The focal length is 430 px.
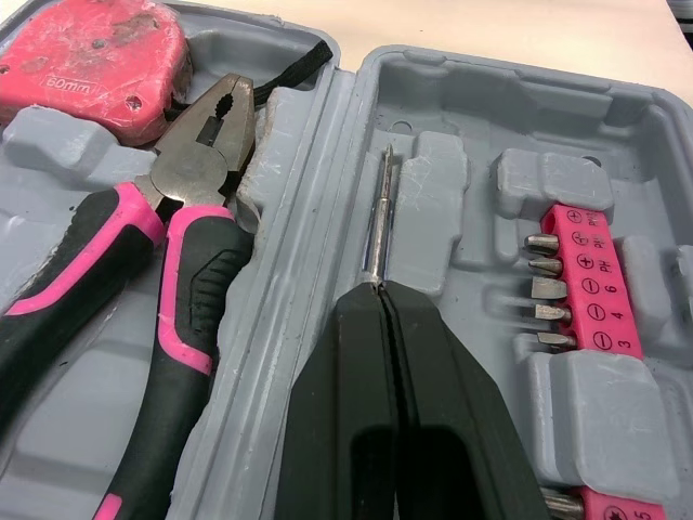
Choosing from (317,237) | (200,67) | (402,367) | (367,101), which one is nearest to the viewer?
(402,367)

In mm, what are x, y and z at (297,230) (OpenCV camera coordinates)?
(-13, -8, 115)

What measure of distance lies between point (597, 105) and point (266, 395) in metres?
0.145

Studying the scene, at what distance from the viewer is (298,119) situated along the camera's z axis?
13.9 cm

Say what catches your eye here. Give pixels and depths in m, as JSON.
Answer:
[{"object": "thin metal screwdriver shaft", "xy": [378, 222], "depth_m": 0.118}]

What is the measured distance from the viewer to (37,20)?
151 millimetres

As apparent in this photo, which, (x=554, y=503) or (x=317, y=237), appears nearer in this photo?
(x=554, y=503)

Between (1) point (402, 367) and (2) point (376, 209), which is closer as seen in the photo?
(1) point (402, 367)

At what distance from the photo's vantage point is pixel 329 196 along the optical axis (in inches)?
4.75

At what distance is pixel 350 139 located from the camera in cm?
13.2

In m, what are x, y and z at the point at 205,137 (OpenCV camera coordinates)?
(-0.043, -0.037, 0.131)

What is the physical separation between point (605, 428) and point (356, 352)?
64mm

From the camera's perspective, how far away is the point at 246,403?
91mm

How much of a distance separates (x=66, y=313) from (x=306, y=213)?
64mm

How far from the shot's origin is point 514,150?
0.134m

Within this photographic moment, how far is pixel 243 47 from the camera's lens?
16.3 cm

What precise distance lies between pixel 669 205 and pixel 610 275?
0.140 ft

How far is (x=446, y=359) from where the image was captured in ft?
0.224
